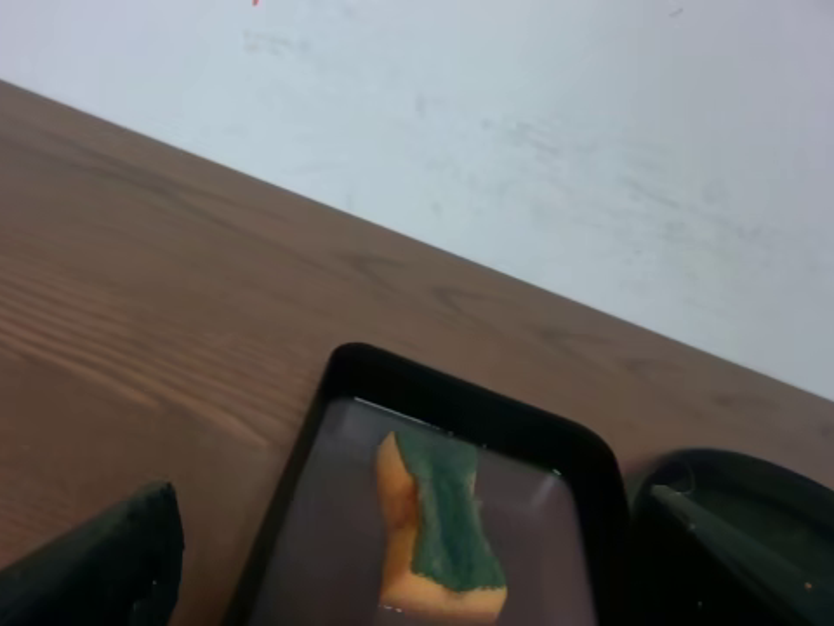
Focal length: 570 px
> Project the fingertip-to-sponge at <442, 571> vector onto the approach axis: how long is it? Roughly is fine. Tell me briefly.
10 centimetres along the approach axis.
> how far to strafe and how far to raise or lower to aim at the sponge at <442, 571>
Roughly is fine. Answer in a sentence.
Slide 1 centimetre right and 14 centimetres down.
